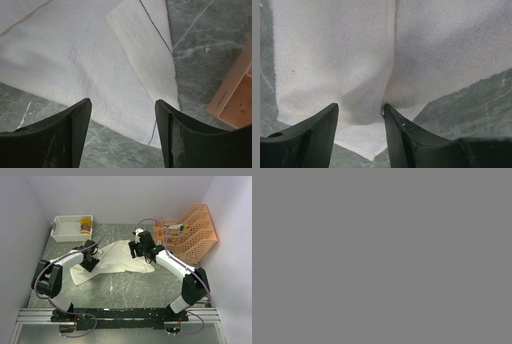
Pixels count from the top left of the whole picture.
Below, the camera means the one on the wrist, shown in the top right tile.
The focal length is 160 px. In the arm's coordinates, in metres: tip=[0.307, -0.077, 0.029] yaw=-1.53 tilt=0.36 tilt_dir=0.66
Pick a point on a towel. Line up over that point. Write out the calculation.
Towel: pixel (334, 54)
Where the gripper would land: (364, 97)
Offset right in the image ≈ -0.028 m
Offset up in the image ≈ 0.043 m
Image right, in the arm's axes = (cos(yaw), sin(yaw)) = (cos(-1.53), sin(-1.53)) = (0.041, -0.999)
Image up, in the arm's axes = (-sin(yaw), cos(yaw)) = (0.999, 0.041)
Move = offset right × image right + offset up × image up = -0.028 × (0.041, -0.999) + 0.043 × (0.999, 0.041) = (0.042, 0.030) m
Target = tip + move = (0.307, -0.077) + (0.042, 0.030) = (0.349, -0.047) m
Distance to move = √(0.042² + 0.030²) = 0.052 m
Lined up to begin with (within 0.02 m)? 0.052 ≥ 0.02, so no
